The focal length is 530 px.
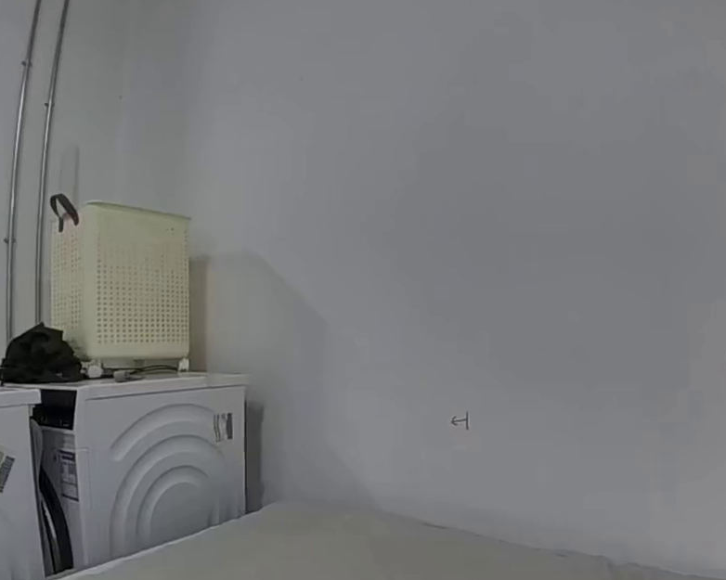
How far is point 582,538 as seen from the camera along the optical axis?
104.6 centimetres

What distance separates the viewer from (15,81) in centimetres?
172.1

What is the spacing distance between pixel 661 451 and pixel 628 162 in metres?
0.63

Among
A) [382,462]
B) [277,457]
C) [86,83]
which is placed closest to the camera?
[382,462]

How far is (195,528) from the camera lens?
1203mm

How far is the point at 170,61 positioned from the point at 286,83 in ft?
2.18

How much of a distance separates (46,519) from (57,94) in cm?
173.2

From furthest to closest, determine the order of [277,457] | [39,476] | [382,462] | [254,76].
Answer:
[254,76]
[277,457]
[382,462]
[39,476]

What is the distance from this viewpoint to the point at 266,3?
5.688ft

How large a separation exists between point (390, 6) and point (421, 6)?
103mm

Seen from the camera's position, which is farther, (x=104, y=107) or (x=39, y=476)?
(x=104, y=107)

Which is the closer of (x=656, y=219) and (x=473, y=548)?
(x=473, y=548)

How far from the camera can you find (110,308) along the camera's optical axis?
1.33 meters

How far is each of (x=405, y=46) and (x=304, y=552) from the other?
4.373 feet

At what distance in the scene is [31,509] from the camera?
0.82 meters

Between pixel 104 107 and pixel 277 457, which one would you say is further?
pixel 104 107

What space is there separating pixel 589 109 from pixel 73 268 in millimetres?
1378

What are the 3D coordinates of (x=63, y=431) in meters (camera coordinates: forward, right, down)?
(0.946, -0.622, 0.269)

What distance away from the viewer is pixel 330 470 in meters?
1.41

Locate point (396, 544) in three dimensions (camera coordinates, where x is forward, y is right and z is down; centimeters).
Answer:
(98.7, 8.1, 50.9)

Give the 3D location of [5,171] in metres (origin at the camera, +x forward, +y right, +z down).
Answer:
(1.668, -1.277, -0.537)

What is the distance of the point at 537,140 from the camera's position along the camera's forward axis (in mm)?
1240

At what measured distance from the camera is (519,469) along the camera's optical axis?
115.2 centimetres
